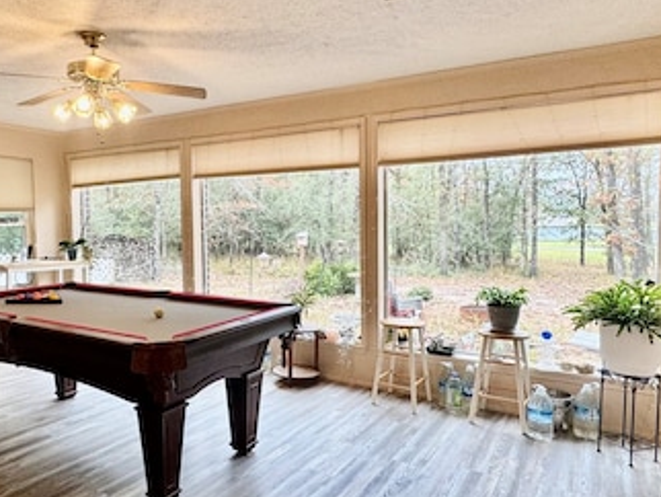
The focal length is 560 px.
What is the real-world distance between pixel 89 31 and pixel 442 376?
135 inches

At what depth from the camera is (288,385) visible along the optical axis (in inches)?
183

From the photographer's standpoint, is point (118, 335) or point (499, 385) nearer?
point (118, 335)

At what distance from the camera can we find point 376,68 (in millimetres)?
4166

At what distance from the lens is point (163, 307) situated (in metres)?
3.61

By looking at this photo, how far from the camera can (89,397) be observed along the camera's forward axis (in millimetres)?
4076

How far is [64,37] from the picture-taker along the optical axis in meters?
3.07

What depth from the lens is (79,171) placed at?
6.40 meters

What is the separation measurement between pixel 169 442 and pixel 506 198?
2.94 meters

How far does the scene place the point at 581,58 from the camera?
12.8 ft

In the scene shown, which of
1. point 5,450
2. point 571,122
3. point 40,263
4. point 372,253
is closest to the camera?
point 5,450

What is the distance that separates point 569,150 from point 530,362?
58.5 inches

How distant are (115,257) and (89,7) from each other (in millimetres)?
4135

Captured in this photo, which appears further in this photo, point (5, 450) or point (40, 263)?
point (40, 263)

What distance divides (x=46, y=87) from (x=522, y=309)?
396 centimetres

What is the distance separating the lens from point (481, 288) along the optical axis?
4.42m

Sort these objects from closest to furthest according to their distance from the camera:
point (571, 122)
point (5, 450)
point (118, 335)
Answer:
1. point (118, 335)
2. point (5, 450)
3. point (571, 122)

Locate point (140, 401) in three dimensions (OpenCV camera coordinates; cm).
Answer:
(-92, 73, 258)

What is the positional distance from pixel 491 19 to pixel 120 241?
15.4 feet

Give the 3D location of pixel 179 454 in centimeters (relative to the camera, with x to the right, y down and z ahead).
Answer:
(-76, 102, 271)

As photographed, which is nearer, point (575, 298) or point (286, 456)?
point (286, 456)

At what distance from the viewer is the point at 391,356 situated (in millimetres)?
4645

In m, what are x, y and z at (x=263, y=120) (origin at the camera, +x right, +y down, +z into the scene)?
(-0.64, -1.17, 5.08)
